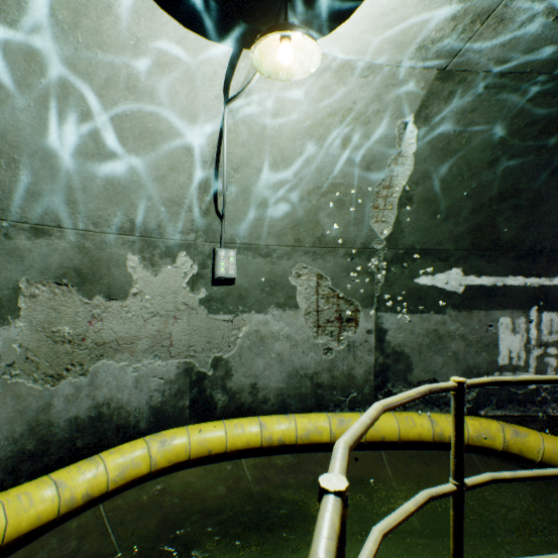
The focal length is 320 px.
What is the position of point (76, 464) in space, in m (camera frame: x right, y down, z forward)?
(-2.06, 1.88, 3.24)

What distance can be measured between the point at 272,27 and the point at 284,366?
394 cm

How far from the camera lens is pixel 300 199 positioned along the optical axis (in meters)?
4.39

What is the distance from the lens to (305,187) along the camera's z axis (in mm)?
4310

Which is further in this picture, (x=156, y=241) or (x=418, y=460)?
(x=418, y=460)

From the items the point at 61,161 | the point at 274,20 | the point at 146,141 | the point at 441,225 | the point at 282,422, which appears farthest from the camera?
the point at 441,225

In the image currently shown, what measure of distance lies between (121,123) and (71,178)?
28.3 inches

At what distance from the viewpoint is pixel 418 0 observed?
2.33 m

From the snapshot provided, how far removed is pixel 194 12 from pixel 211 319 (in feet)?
10.6

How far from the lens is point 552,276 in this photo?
500 cm

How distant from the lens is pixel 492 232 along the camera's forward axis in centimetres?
481

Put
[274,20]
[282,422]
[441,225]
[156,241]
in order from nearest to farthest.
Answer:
[274,20], [156,241], [282,422], [441,225]

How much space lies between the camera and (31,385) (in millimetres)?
3128

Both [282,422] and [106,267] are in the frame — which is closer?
[106,267]

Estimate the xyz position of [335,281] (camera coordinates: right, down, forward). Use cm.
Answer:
(84, 3, 483)

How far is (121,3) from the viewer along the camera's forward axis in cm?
234

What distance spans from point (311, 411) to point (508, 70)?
4630mm

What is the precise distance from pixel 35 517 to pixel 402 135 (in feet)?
17.5

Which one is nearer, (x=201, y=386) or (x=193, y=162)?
(x=193, y=162)

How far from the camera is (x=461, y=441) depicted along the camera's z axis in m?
1.58

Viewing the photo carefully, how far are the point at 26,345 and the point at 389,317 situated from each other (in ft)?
14.8

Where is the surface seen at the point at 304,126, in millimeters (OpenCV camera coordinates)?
(288, -1758, 3738)

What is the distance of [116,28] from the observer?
2.48 meters
